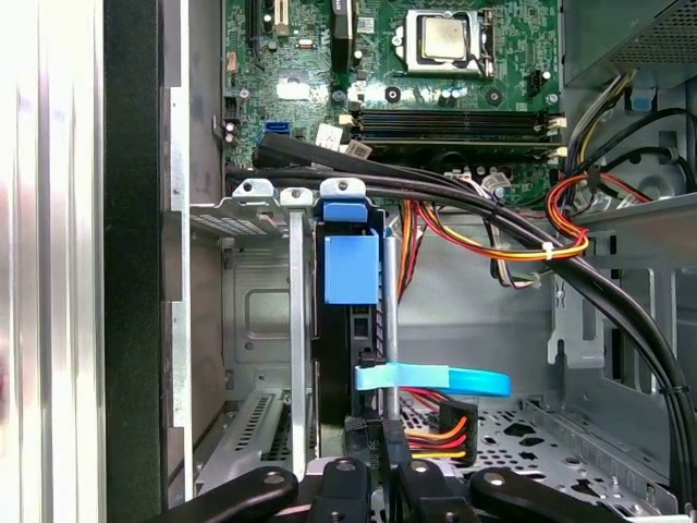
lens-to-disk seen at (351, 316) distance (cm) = 17
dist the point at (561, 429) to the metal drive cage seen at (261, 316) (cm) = 21
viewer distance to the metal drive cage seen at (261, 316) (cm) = 31
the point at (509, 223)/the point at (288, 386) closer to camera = point at (509, 223)
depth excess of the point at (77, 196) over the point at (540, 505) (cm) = 22
